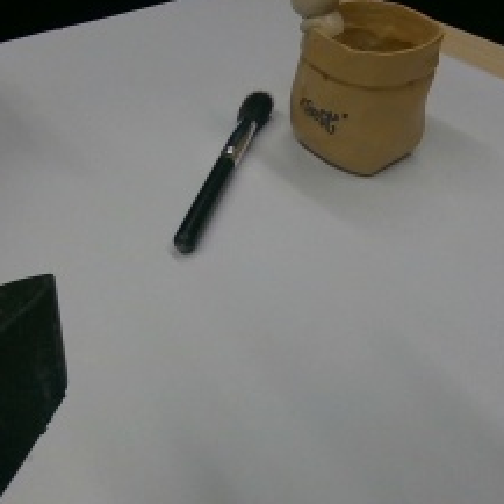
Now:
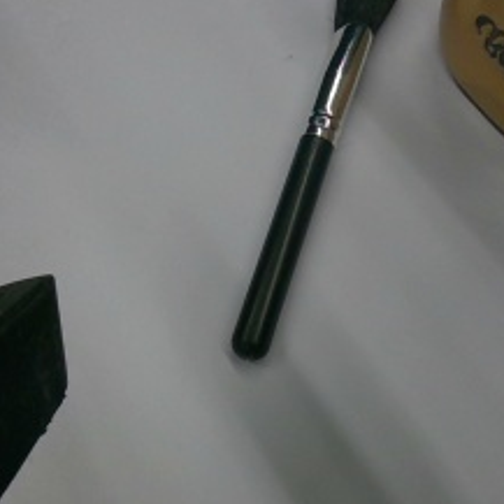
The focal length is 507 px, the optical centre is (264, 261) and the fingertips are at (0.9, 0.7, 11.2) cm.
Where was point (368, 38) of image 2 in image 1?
[254, 123]
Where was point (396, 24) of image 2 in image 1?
[271, 124]
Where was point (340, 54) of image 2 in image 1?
[239, 127]
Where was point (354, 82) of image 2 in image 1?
[247, 140]
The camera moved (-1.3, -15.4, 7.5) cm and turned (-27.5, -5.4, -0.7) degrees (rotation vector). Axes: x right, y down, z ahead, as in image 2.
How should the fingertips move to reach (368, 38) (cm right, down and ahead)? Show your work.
In image 1: (254, 123)
Lens distortion: small
Corrected for the turn = (254, 123) rotated by (27.5, 5.4, 0.7) degrees = (311, -208)
Shift in y = -208 - 38 = -246 px
Pixels from centre = -208 - 261 = -469 px
Depth = (focal length × move down - pixels from centre × move ahead) / shift = (507 × (-15.4) - (-469) × 7.5) / (-246) = (-7807.8 - (-3517.5)) / (-246) = -4290.3 / (-246) = 17.4 cm
Right of the camera = (x - centre x) × depth / focal length = (368 - 264) × 17.4 / 507 = 3.6 cm
Down from the camera = (y - centre y) × depth / focal length = (38 - 261) × 17.4 / 507 = -7.7 cm
Offset = (right, down, depth) - fingertips = (3.6, -7.7, 17.4) - (0.9, 0.7, 11.2) = (2.7, -8.4, 6.2) cm
If I closed now, would that point be between the fingertips? no
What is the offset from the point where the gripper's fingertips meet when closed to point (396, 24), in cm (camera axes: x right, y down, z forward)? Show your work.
In image 1: (271, 124)
Lens distortion: small
Corrected for the turn = (271, 124) rotated by (27.5, 5.4, 0.7) degrees = (334, -208)
Shift in y = -208 - 24 = -232 px
Pixels from centre = -208 - 261 = -469 px
Depth = (focal length × move down - pixels from centre × move ahead) / shift = (507 × (-15.4) - (-469) × 7.5) / (-232) = (-7807.8 - (-3517.5)) / (-232) = -4290.3 / (-232) = 18.5 cm
Right of the camera = (x - centre x) × depth / focal length = (396 - 264) × 18.5 / 507 = 4.8 cm
Down from the camera = (y - centre y) × depth / focal length = (24 - 261) × 18.5 / 507 = -8.6 cm
Offset = (right, down, depth) - fingertips = (4.8, -8.6, 18.5) - (0.9, 0.7, 11.2) = (3.9, -9.3, 7.3) cm
If I closed now, would that point be between the fingertips? no
